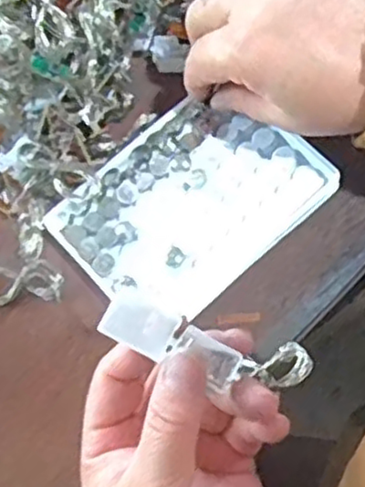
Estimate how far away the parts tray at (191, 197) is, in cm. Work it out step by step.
Endpoints: (108, 300), (293, 134)
True span ≈ 13.1 cm
Span in pixels = √((293 - 108)² + (300 - 134)²) = 249 px
Focal length ≈ 690 px
Depth = focal length × true span / span in pixels = 690 × 13.1 / 249 = 36.3 cm
